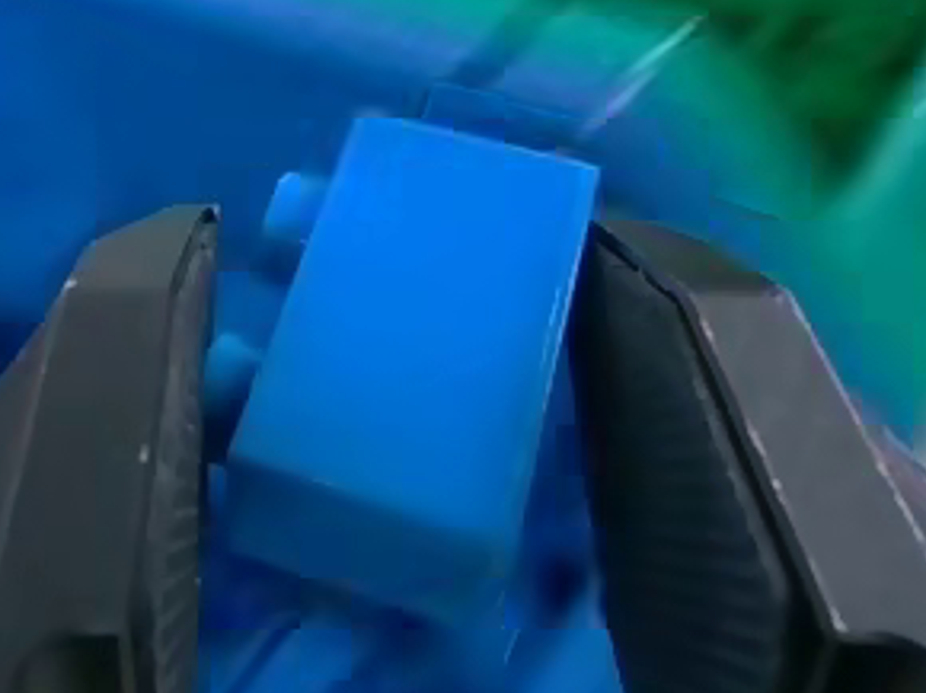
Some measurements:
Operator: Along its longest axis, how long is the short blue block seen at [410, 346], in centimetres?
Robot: Approximately 3.5 centimetres
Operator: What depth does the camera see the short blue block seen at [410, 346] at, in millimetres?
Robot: Approximately 85 millimetres
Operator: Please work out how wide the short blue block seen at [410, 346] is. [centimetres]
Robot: Approximately 1.9 centimetres
